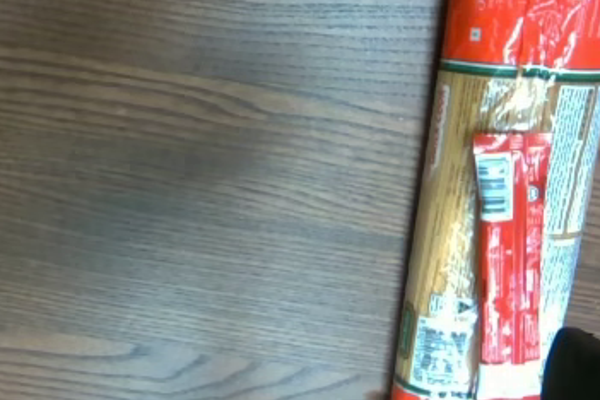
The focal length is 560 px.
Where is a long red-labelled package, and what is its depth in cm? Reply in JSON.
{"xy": [537, 0], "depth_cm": 24.6}
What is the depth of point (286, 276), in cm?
31.8
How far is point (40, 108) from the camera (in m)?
0.291
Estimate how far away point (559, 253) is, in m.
0.281
